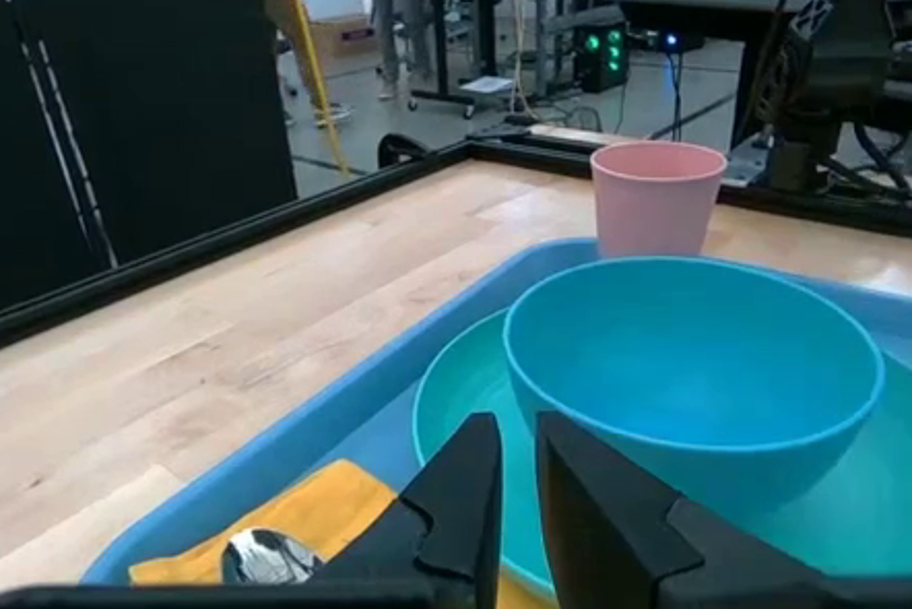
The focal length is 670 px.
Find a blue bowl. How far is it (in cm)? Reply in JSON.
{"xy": [692, 354], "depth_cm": 34.5}
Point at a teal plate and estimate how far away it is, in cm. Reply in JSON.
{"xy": [902, 515], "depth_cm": 28.6}
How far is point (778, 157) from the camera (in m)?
0.631
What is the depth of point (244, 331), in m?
0.491
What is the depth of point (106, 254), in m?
2.358
